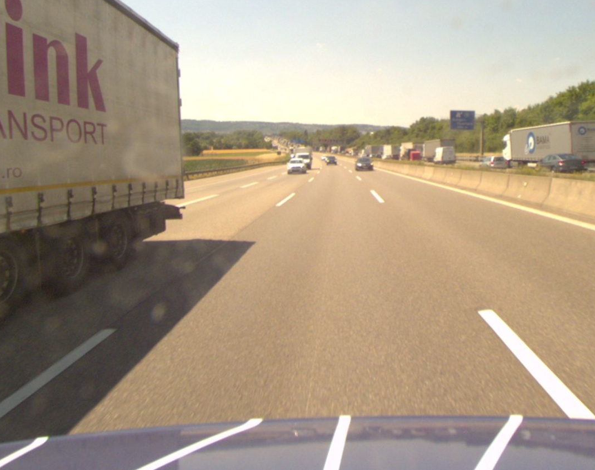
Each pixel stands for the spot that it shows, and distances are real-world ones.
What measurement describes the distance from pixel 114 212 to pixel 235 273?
196 centimetres

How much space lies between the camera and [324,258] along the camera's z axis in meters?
8.63

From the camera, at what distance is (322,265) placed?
26.3 ft

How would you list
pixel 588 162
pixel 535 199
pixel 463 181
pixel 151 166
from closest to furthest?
pixel 151 166 < pixel 535 199 < pixel 463 181 < pixel 588 162

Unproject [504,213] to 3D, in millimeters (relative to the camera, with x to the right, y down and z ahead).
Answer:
(5727, -614, 13408)

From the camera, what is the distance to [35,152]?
568cm

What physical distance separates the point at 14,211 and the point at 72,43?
7.67 feet

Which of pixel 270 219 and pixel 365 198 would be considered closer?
pixel 270 219

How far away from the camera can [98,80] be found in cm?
700

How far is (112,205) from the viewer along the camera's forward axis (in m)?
7.49

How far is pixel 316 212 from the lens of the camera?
51.5ft

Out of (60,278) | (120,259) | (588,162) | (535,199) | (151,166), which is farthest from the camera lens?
(588,162)

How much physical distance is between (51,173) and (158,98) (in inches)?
149

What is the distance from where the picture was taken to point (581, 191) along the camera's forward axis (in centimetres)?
1146

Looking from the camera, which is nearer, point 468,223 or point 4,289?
point 4,289

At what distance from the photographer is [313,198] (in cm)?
2091

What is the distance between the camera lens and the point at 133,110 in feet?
26.8

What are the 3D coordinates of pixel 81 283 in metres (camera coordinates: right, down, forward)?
(-2.66, 0.55, 6.80)

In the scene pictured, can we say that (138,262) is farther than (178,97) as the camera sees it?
No

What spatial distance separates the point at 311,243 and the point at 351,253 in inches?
53.6

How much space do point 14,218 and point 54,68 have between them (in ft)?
6.09

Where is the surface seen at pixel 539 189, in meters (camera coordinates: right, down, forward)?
(7.08, -1.32, 14.04)

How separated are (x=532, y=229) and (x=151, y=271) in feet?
24.9
